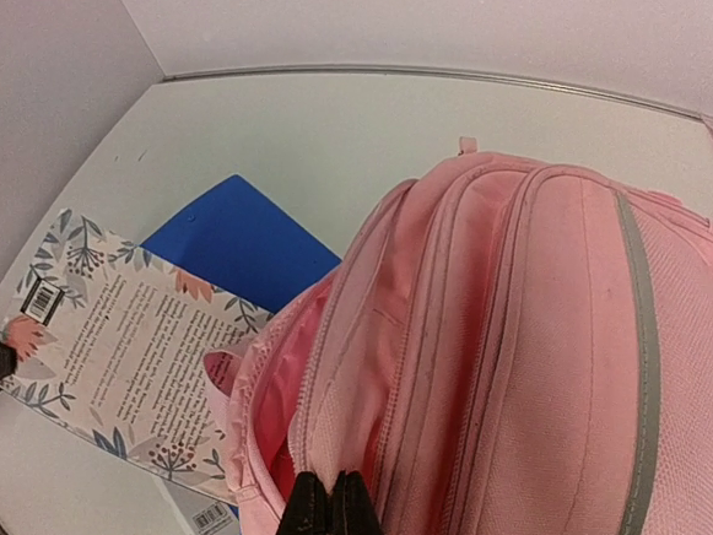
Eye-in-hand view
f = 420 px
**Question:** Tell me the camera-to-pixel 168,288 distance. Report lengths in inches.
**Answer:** 10.0 inches

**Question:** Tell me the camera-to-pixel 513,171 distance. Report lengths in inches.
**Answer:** 8.9 inches

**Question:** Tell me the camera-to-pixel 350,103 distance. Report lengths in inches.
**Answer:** 19.9 inches

